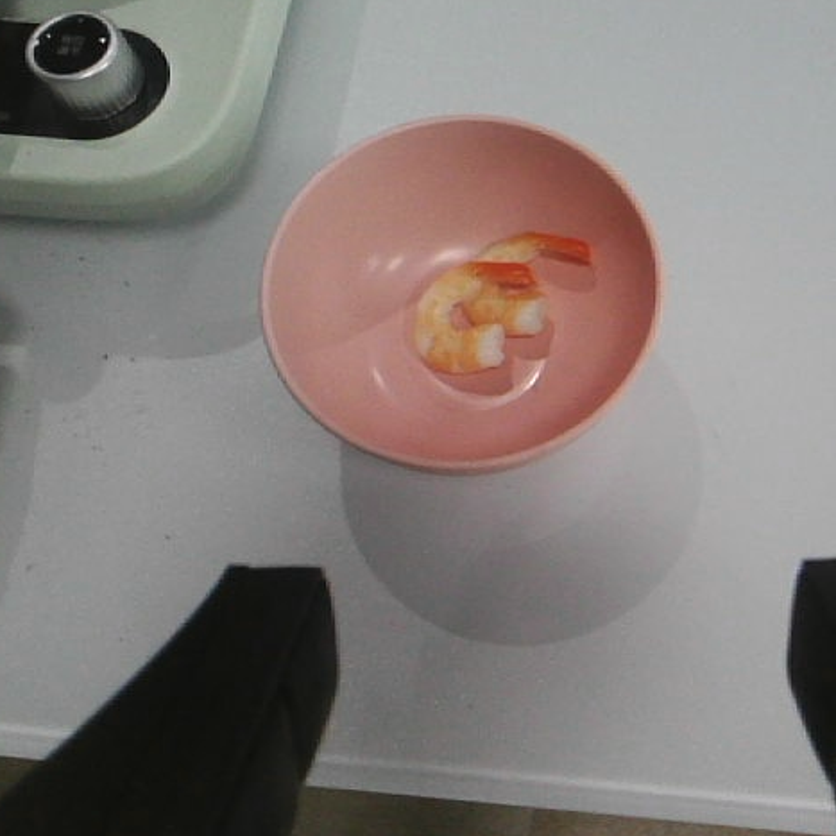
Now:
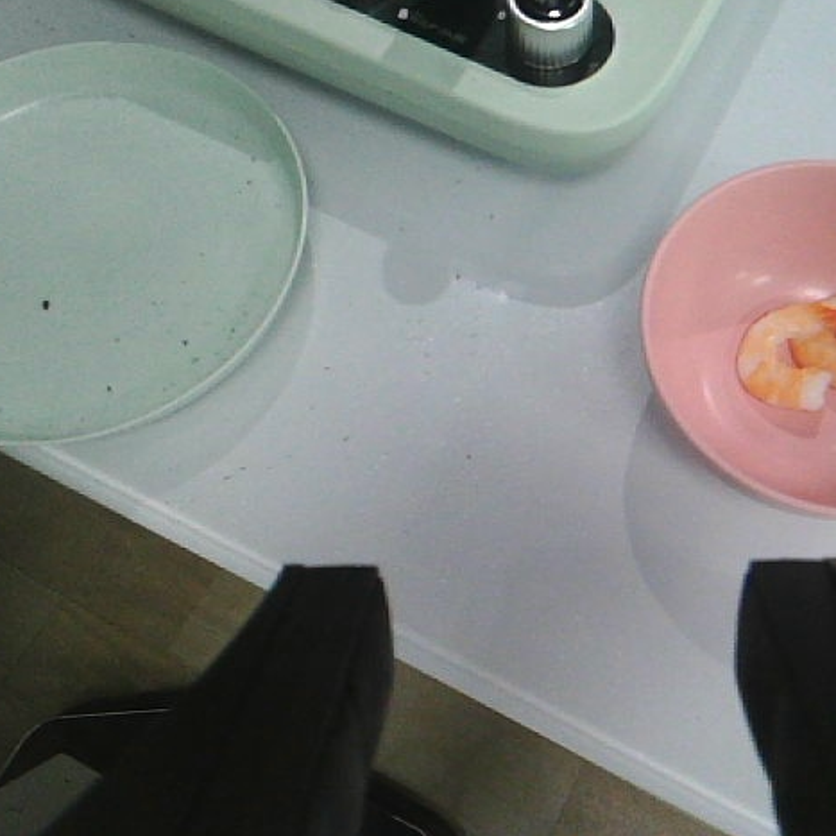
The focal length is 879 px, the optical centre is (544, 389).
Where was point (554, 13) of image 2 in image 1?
[82, 60]
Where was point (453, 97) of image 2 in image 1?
[13, 178]
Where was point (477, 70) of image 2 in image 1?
[30, 143]
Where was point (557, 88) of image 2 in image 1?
[123, 134]
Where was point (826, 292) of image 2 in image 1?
[477, 248]
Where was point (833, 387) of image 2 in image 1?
[509, 336]
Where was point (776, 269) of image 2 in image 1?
[420, 241]
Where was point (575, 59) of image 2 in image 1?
[131, 99]
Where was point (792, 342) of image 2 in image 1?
[462, 306]
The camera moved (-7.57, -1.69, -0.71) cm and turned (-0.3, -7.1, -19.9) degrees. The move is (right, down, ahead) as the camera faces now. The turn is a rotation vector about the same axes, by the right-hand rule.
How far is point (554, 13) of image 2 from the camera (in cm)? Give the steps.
Match in image 1: (82, 60)
Lens distortion: small
Corrected for the turn = (82, 60) rotated by (0.3, 7.1, 19.9) degrees = (341, -43)
Parallax in x = 341 − 554 = -213 px
Pixels from centre = 341 − 544 = -203 px
Depth = (focal length × move right − pixels from centre × move ahead) / parallax = (879 × (-7.57) − (-203) × (-0.71)) / (-213) = (-6654.03 − 144.13) / (-213) = -6798.16 / (-213) = 31.9 cm
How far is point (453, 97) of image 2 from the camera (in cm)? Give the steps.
Match in image 1: (13, 178)
Lens distortion: small
Corrected for the turn = (13, 178) rotated by (0.3, 7.1, 19.9) degrees = (245, 45)
Parallax in x = 245 − 453 = -208 px
Pixels from centre = 245 − 544 = -299 px
Depth = (focal length × move right − pixels from centre × move ahead) / parallax = (879 × (-7.57) − (-299) × (-0.71)) / (-208) = (-6654.03 − 212.29) / (-208) = -6866.32 / (-208) = 33.0 cm
